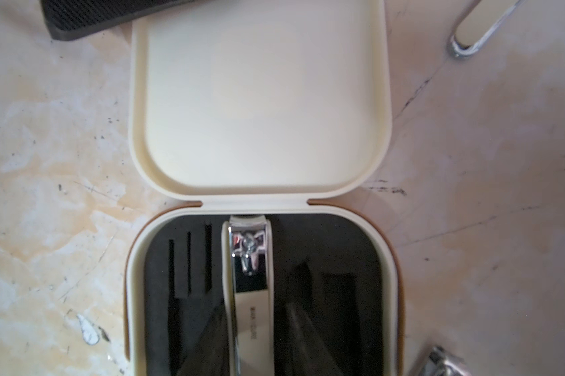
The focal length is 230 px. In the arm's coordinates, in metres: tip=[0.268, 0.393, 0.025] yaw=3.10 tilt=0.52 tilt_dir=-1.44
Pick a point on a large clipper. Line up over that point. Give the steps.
Large clipper: at (250, 330)
Going straight down, the gripper lands at: (255, 326)
Gap right in the picture ≈ -0.002 m
Gap up in the picture ≈ 0.000 m
Picture right, in the arm's axes = (cos(yaw), sin(yaw)) = (cos(3.10), sin(3.10)) = (-0.999, 0.042)
Picture up, in the arm's axes = (-sin(yaw), cos(yaw)) = (-0.042, -0.999)
Move = gap right * picture right + gap up * picture up = -0.002 * (-0.999, 0.042) + 0.000 * (-0.042, -0.999) = (0.002, 0.000) m
Goal = tip + move = (0.268, 0.393) + (0.002, 0.000) = (0.270, 0.393) m
Length of the move = sqrt(0.002^2 + 0.000^2) = 0.002 m
Already lined up (within 0.02 m)? 0.002 < 0.02, so yes
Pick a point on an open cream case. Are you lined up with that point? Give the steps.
Open cream case: at (137, 278)
Going straight down, the gripper lands at: (255, 326)
Gap right in the picture ≈ -0.056 m
Gap up in the picture ≈ 0.015 m
Picture right, in the arm's axes = (cos(yaw), sin(yaw)) = (cos(3.10), sin(3.10)) = (-0.999, 0.042)
Picture up, in the arm's axes = (-sin(yaw), cos(yaw)) = (-0.042, -0.999)
Move = gap right * picture right + gap up * picture up = -0.056 * (-0.999, 0.042) + 0.015 * (-0.042, -0.999) = (0.055, -0.017) m
Goal = tip + move = (0.268, 0.393) + (0.055, -0.017) = (0.323, 0.376) m
Length of the move = sqrt(0.055^2 + (-0.017)^2) = 0.058 m
Lined up (within 0.02 m)? 0.058 >= 0.02, so no
